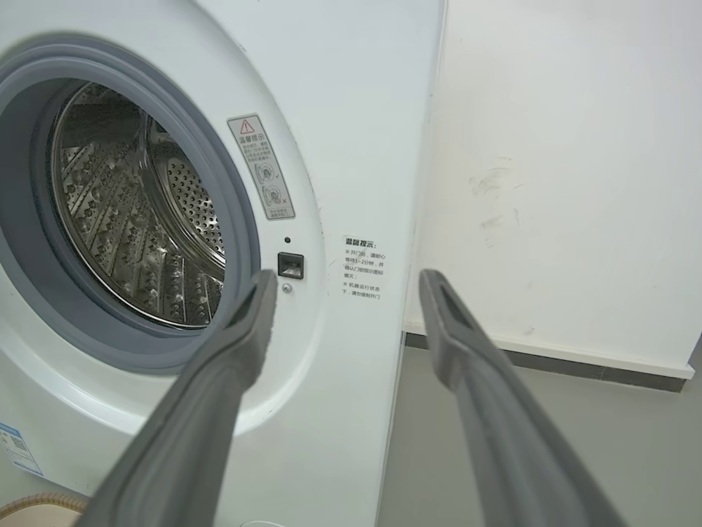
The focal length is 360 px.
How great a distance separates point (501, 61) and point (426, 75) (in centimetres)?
62.7

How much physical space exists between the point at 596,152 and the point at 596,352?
1.549ft

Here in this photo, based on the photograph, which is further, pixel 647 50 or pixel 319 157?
pixel 647 50

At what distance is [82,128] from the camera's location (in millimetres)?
455

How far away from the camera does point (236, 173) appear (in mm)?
288

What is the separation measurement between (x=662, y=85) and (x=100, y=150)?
99.2cm

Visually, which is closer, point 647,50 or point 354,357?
point 354,357

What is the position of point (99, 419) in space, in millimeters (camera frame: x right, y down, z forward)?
(-319, 198, 442)

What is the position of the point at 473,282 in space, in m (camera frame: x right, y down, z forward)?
(0.299, 0.047, 0.894)

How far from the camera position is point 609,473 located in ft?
2.148

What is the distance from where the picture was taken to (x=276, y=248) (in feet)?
1.003

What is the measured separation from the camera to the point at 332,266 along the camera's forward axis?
0.906 feet

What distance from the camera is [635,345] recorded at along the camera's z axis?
33.32 inches

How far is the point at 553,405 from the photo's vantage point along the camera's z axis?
81.1 cm

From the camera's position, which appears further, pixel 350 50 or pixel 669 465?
pixel 669 465

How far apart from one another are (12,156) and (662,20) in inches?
40.12

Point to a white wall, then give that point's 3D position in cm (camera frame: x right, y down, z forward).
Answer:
(593, 162), at (49.6, -20.8, 73.8)

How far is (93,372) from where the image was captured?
438mm
